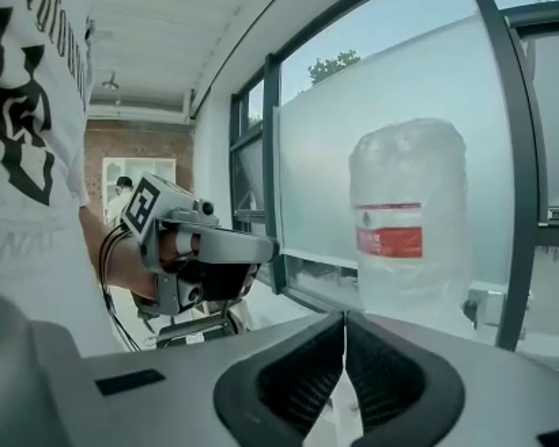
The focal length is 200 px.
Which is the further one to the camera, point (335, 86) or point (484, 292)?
point (335, 86)

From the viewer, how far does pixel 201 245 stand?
21.9 cm

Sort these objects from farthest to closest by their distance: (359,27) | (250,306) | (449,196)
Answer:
(250,306) > (359,27) > (449,196)

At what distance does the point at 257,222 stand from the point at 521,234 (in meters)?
1.983

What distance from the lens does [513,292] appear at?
40.6cm

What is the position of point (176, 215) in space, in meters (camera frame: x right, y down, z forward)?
(-0.121, -0.008, 0.243)

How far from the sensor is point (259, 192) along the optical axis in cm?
206.6

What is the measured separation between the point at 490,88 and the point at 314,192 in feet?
3.787

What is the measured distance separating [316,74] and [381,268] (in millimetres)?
1502

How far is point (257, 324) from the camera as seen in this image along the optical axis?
66.23 inches

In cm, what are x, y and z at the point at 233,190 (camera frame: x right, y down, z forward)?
(-56.9, -39.0, 256.1)

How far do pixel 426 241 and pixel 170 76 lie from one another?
3.311 m

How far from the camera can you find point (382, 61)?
80.1 cm

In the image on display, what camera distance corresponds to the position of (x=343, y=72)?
3.423 ft

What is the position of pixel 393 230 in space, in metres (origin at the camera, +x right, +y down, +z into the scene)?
(0.200, 0.014, 0.324)

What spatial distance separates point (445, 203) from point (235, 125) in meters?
2.669

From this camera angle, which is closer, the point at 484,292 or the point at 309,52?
the point at 484,292

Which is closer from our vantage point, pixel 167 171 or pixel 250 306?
pixel 250 306

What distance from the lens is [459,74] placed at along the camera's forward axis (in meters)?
0.503

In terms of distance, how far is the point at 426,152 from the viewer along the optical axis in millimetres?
275

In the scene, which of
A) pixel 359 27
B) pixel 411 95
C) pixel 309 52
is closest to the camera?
pixel 411 95

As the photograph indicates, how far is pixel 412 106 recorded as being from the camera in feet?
2.342

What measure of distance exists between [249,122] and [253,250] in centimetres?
241.6
